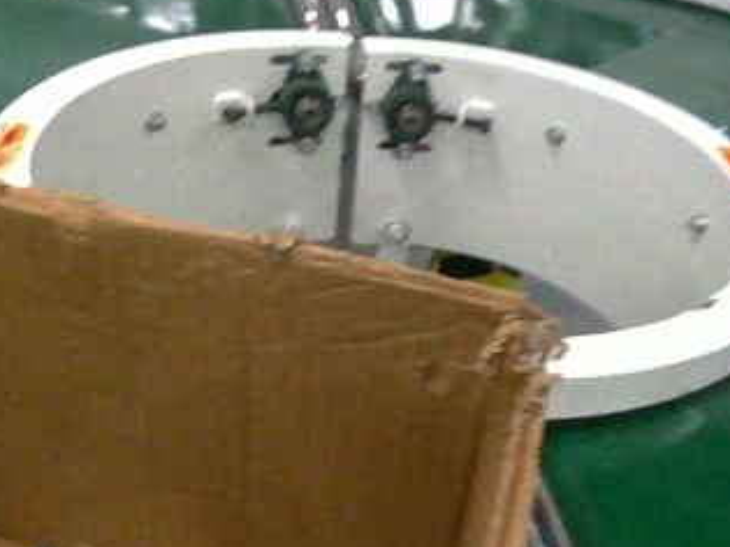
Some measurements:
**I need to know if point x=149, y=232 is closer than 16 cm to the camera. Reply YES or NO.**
NO

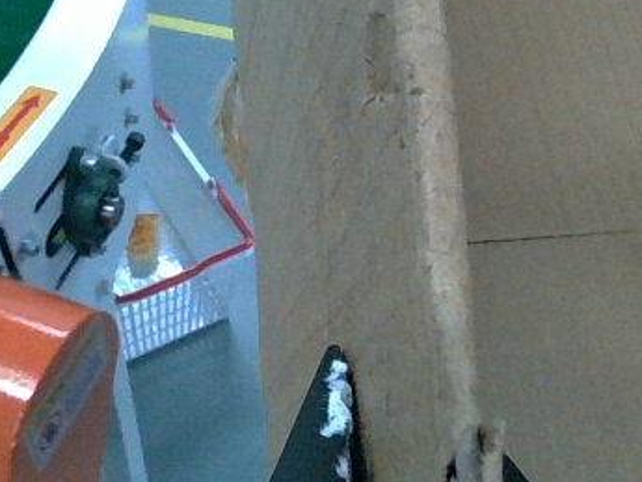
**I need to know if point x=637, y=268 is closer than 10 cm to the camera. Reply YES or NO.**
NO

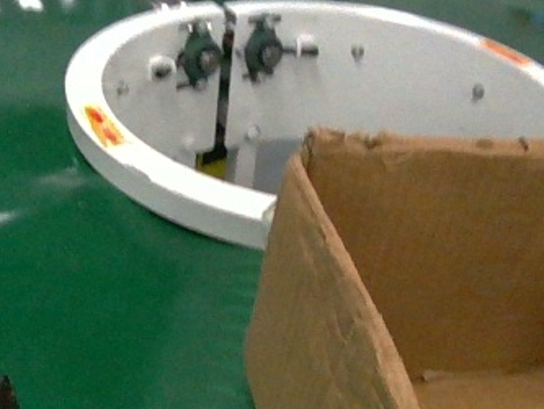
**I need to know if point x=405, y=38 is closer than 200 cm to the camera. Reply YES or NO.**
YES

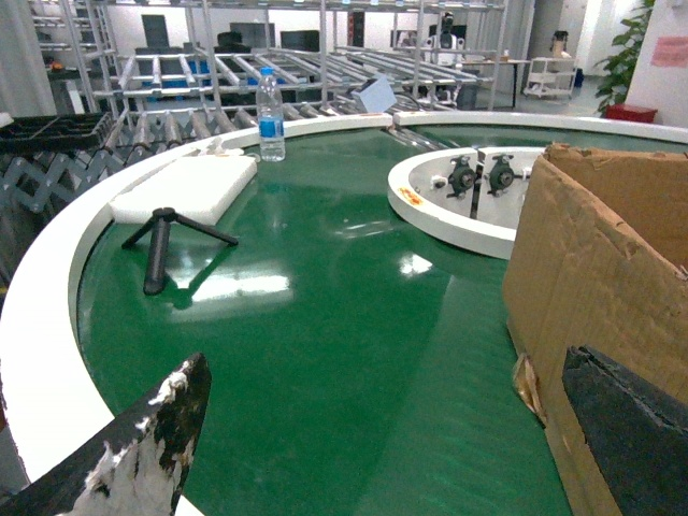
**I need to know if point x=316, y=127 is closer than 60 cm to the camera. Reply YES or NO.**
NO

